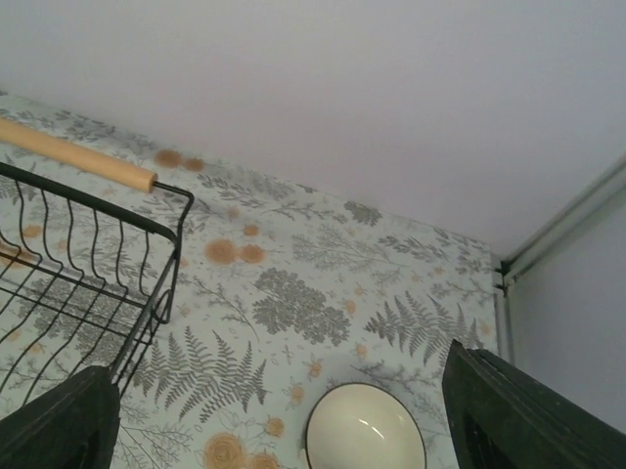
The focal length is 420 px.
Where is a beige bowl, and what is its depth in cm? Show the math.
Position in the image: (362, 435)
Edges: (307, 426), (417, 426)
Size in the image = 417 − 307 = 110 px
Physical size ≈ 10.3 cm
Distance from the camera = focal length × physical size / size in the image = 420 × 10.3 / 110 = 39.3 cm
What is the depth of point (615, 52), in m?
0.396
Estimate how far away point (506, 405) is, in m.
0.071
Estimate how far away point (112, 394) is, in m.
0.093
